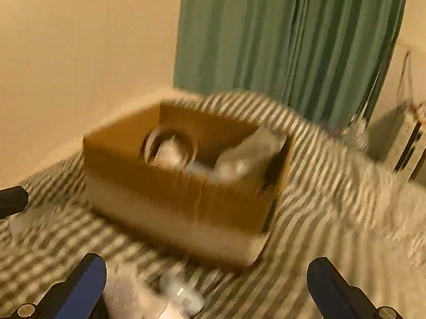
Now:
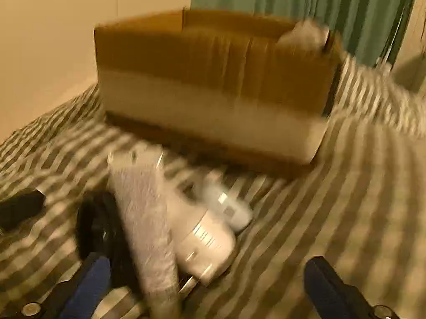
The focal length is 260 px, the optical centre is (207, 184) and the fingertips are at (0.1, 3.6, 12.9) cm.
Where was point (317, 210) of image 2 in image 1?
[248, 308]
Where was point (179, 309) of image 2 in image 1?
out of view
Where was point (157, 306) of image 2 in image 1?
out of view
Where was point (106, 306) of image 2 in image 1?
out of view
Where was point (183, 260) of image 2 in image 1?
out of view
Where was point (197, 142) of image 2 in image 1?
[164, 241]
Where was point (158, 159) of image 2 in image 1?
[133, 271]
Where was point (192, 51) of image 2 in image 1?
[160, 180]
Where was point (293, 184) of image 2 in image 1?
[239, 279]
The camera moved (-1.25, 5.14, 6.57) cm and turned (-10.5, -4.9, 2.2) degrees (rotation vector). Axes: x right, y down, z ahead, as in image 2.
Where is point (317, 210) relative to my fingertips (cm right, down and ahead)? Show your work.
In image 1: (248, 308)
Lens distortion: large, but it has little effect on this depth
Corrected for the turn = (248, 308) rotated by (10.5, 4.9, -2.2) degrees = (271, 253)
Parallax in x = 271 - 317 = -46 px
Pixels from centre = 271 - 207 = 64 px
Depth = (focal length * move right - pixels from centre * move ahead) / parallax = (260 * (-1.25) - 64 * 6.57) / (-46) = (-325 - 420.48) / (-46) = -745.48 / (-46) = 16.2 cm
Right of the camera: about 7.3 cm
Down from the camera: about 1.7 cm
Offset = (right, down, depth) - fingertips = (7.3, 1.7, 16.2) - (0.1, 3.6, 12.9) = (7.2, -1.9, 3.3) cm
Is that point where the fingertips would close? no
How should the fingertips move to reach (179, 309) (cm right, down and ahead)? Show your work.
In image 1: out of view, so can't triangulate
Depth: about 15.6 cm
Right of the camera: about -1.8 cm
Down from the camera: about 8.2 cm
Offset = (right, down, depth) - fingertips = (-1.8, 8.2, 15.6) - (0.1, 3.6, 12.9) = (-1.9, 4.6, 2.7) cm
Is that point where the fingertips would close? no
